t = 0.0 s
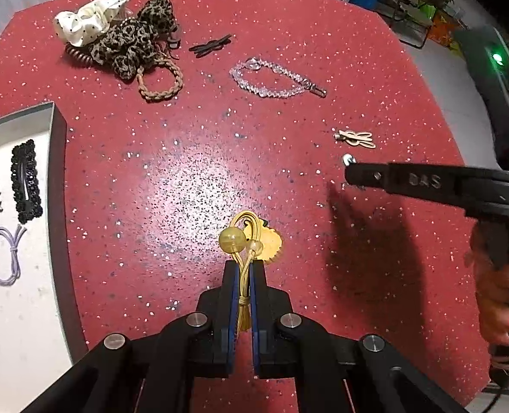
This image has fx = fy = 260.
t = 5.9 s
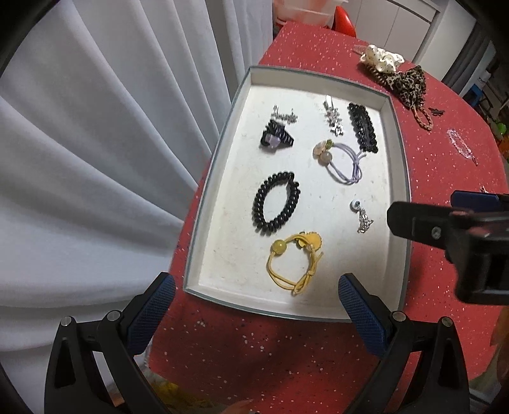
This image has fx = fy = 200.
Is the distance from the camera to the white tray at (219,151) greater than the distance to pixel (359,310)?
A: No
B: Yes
B
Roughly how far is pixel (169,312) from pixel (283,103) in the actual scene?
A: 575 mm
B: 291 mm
B
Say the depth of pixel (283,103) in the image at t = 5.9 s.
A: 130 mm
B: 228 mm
B
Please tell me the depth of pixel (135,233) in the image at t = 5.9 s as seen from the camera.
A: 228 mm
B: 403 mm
B
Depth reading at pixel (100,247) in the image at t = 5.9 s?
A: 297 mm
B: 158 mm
A
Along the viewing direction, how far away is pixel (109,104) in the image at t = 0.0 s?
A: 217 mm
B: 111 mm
A
